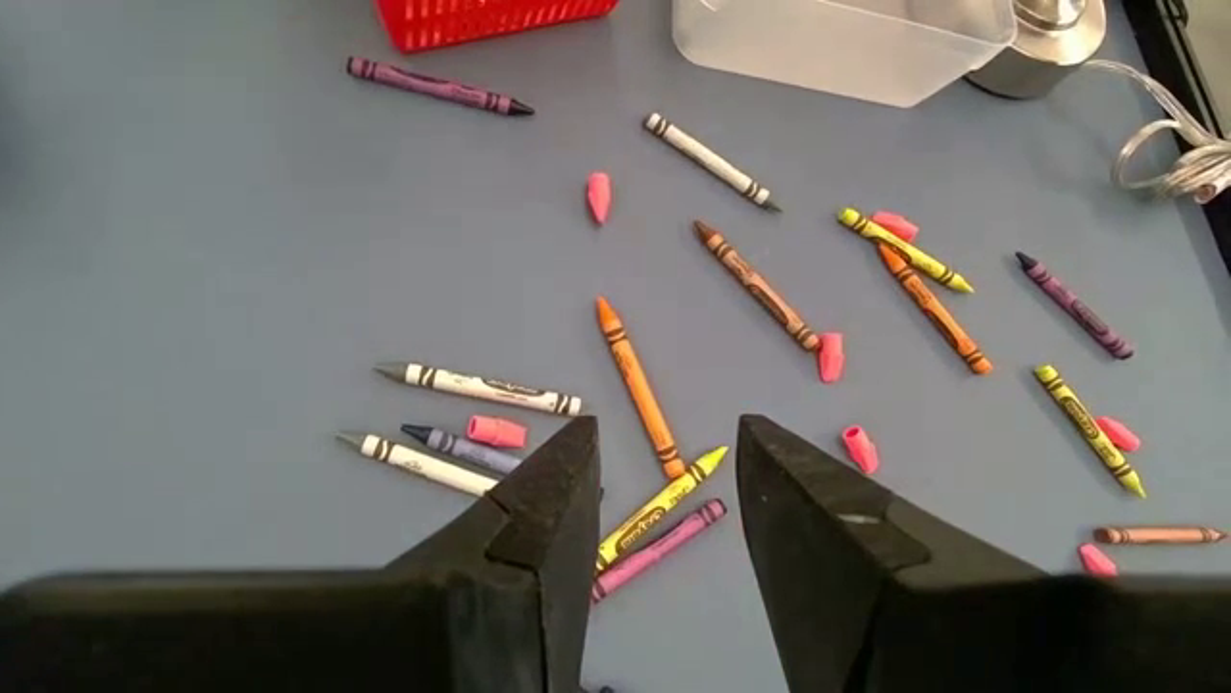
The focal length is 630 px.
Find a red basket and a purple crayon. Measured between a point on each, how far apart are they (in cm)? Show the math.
Red basket: pixel (437, 29), depth ≈ 30.8 cm
Purple crayon: pixel (1105, 335), depth ≈ 38.0 cm
Offset across the image ≈ 41.6 cm
Depth offset = 38.0 − 30.8 = 7.2 cm
Straight-line distance = √(offset across the image² + depth offset²) = √(41.6² + 7.2²) = 42.2 cm
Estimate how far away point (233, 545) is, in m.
0.240
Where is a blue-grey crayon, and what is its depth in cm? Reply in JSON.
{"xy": [443, 441], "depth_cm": 26.6}
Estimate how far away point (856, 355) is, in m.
0.336
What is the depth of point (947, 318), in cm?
34.9
